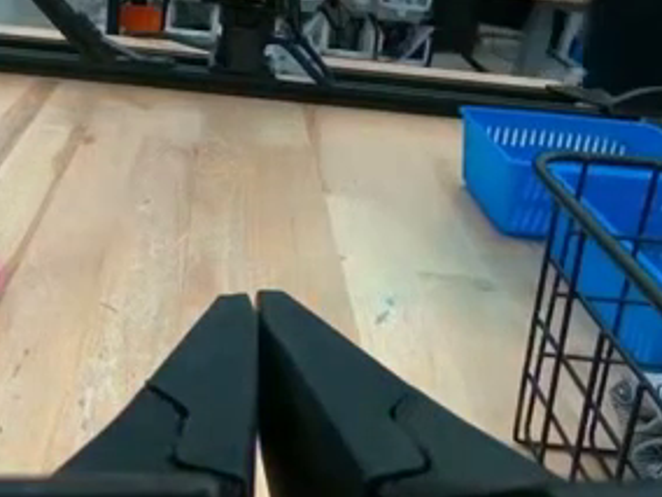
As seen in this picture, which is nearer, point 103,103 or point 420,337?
point 420,337

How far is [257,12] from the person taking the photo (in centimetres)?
69.6

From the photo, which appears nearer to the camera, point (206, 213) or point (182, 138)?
point (206, 213)

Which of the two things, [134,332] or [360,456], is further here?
[134,332]

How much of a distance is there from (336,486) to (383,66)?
2.680 feet

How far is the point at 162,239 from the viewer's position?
457 mm

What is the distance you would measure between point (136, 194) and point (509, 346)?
0.25m

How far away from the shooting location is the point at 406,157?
654 mm

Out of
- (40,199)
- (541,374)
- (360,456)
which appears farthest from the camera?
(40,199)

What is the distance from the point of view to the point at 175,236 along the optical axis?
0.46 meters

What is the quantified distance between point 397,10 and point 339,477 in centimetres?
235.8

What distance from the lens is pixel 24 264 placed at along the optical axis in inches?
15.88

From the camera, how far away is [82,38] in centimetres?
68.8

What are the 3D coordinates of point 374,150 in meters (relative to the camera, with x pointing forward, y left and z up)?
(0.653, -0.034, 0.084)

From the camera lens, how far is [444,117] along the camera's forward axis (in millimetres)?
764

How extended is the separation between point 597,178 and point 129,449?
490 mm

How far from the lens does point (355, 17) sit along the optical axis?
7.825ft

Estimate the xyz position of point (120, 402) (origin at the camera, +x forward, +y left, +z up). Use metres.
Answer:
(0.325, 0.093, -0.068)

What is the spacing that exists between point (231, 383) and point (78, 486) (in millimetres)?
41

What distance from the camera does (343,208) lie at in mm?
544

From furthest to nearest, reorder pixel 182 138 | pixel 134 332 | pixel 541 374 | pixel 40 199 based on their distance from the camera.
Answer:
pixel 182 138
pixel 40 199
pixel 541 374
pixel 134 332

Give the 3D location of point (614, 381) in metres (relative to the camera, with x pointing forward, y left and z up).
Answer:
(0.417, -0.138, -0.065)

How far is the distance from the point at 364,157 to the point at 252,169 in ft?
0.35
